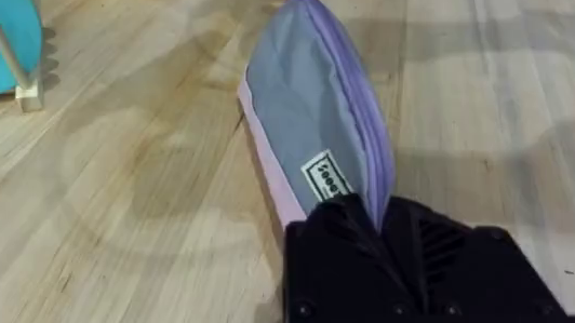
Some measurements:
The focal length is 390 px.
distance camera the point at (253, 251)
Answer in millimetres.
258 millimetres

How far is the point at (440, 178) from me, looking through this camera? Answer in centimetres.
32.1 centimetres

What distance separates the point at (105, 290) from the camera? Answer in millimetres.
229 millimetres

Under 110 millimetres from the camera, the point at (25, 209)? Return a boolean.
False

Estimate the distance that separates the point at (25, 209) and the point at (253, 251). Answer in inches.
6.1 inches

